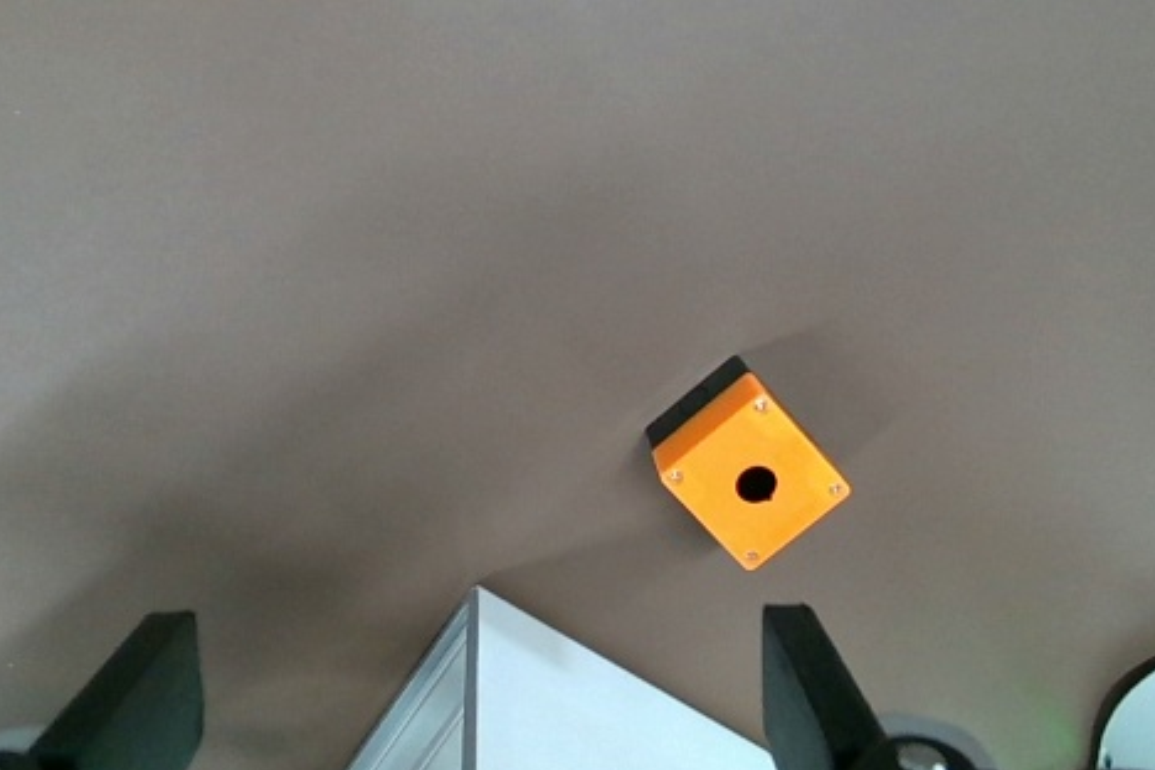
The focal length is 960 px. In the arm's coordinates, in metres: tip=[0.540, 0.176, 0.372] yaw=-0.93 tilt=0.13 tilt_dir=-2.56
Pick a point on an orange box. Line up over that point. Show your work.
Orange box: pixel (731, 457)
Spot straight below the gripper: (521, 223)
Offset right in the image ≈ 0.109 m
Offset up in the image ≈ -0.114 m
Image right, in the arm's axes = (cos(yaw), sin(yaw)) = (cos(-0.93), sin(-0.93)) = (0.598, -0.802)
Image up, in the arm's axes = (-sin(yaw), cos(yaw)) = (0.802, 0.598)
Move = offset right × image right + offset up × image up = 0.109 × (0.598, -0.802) + (-0.114) × (0.802, 0.598) = (-0.026, -0.156) m
New position = tip + move = (0.540, 0.176) + (-0.026, -0.156) = (0.514, 0.020) m
Distance to move = √((-0.026)² + (-0.156)²) = 0.158 m
Lined up already (within 0.02 m)? 0.158 ≥ 0.02, so no
